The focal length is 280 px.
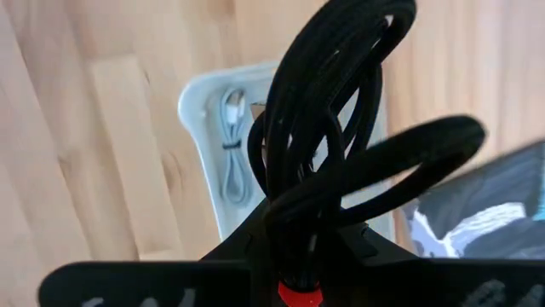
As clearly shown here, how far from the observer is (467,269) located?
3.5cm

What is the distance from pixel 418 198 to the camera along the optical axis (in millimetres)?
286

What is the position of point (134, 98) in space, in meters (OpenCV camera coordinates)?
(-0.123, -0.051, 0.246)

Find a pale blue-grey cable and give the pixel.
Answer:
(230, 146)

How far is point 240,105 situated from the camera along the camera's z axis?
0.836 ft

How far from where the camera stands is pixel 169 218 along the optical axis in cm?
27.1

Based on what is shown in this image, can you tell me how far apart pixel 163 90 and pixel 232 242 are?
8.55 inches

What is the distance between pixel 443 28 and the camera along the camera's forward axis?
0.854ft

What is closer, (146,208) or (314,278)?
(314,278)

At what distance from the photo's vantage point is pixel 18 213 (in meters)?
0.256

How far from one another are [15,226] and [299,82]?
0.319 m

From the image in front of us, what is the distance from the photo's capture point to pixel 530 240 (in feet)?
1.013

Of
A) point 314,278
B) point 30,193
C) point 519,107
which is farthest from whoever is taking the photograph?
point 519,107

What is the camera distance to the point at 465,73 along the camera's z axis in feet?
0.890

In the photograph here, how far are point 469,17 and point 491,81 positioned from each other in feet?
0.222

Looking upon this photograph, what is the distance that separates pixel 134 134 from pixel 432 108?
29.0 centimetres

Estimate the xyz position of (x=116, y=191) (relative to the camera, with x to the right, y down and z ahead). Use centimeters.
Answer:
(-14.7, 3.4, 26.0)

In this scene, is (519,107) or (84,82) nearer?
(84,82)
